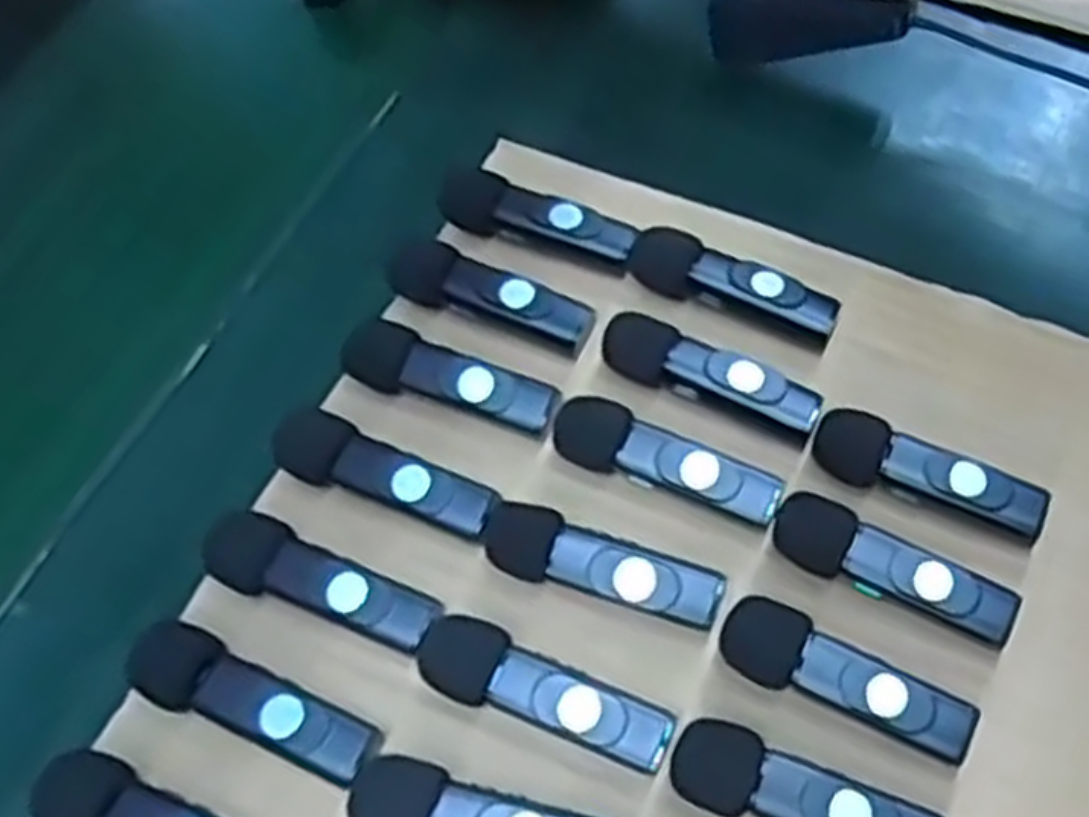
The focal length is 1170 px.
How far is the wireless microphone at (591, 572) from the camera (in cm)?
30.6
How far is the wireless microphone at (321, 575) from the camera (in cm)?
30.5
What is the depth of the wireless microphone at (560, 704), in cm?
29.1
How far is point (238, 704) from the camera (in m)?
0.28
